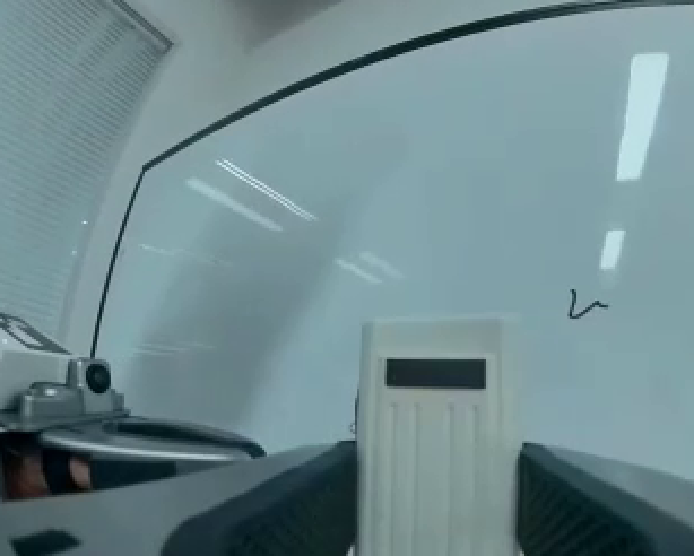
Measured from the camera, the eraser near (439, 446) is nine centimetres away.
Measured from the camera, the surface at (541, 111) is twenty-seven centimetres away.
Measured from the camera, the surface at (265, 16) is one hundred forty-six centimetres away.
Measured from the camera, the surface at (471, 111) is thirty-one centimetres away.
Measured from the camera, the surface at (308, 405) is thirty-three centimetres away.
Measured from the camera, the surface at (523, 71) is twenty-nine centimetres away.
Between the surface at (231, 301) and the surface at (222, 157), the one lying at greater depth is the surface at (222, 157).
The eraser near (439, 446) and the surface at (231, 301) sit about thirty-nine centimetres from each other.
